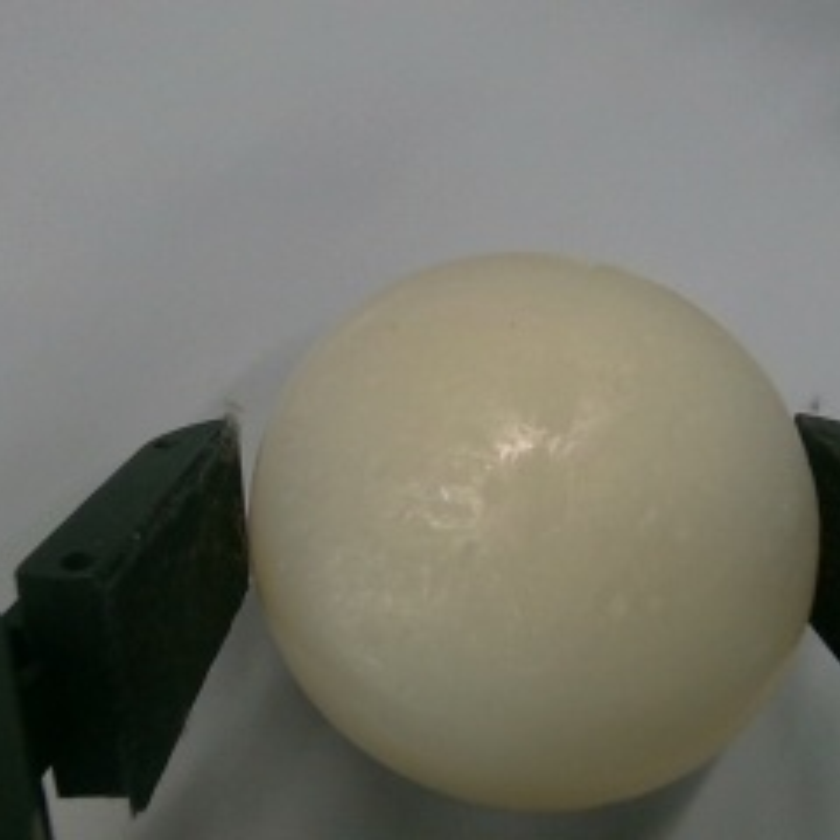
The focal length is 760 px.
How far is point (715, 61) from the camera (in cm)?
16.6
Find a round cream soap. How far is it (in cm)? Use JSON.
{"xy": [533, 509], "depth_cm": 6.9}
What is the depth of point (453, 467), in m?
0.07
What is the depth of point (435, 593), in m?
0.07
